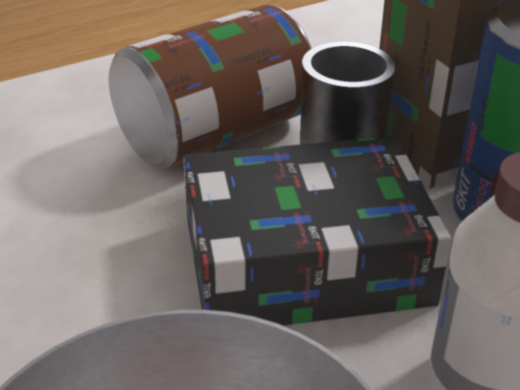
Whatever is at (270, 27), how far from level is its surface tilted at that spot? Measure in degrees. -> 21
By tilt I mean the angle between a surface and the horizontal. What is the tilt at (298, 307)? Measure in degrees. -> 90
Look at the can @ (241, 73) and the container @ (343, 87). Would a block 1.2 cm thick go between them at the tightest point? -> Nope.
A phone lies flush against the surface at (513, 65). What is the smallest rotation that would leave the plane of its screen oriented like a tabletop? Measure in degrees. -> 90
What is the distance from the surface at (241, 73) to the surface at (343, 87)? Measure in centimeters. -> 6.3
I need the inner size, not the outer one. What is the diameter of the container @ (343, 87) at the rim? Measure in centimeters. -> 4.4
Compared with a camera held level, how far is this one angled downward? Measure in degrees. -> 37
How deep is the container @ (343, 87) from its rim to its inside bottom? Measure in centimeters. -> 6.2
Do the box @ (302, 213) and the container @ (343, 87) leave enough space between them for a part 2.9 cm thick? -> Nope.
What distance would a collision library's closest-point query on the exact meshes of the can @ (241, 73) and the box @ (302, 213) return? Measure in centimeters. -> 2.9
